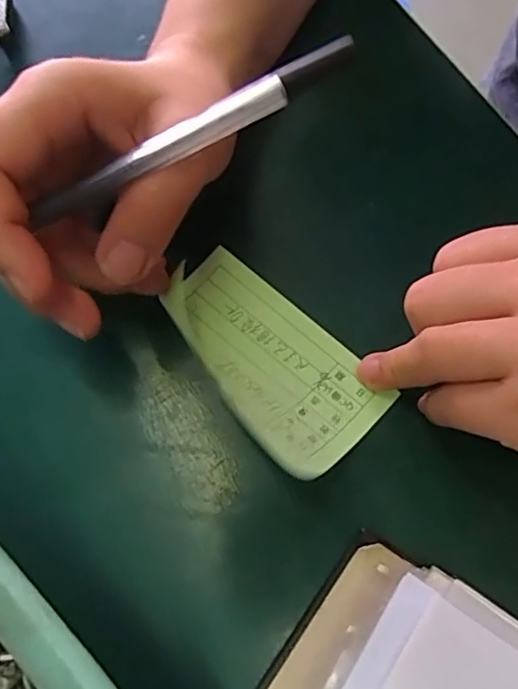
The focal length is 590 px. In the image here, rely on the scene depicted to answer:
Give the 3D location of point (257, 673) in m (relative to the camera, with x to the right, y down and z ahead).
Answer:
(0.000, 0.108, 0.189)

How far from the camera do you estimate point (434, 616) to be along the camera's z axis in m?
0.174

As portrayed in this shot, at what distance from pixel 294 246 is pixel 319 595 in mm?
151

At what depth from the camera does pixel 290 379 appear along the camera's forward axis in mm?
224

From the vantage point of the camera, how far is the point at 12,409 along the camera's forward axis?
0.232 meters

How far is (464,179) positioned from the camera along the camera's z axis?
269 mm

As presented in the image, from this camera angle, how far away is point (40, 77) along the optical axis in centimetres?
18.4

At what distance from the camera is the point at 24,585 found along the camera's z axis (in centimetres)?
13.1

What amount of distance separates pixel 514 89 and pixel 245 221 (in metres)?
0.178

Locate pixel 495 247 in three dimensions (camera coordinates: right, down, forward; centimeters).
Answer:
(7.5, -3.0, 18.5)

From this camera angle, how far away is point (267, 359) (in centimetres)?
22.9

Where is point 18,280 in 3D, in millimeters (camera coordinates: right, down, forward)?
(-70, -18, 176)

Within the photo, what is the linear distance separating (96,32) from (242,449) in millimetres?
222

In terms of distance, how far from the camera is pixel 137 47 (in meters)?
0.298

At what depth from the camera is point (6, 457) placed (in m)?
0.223
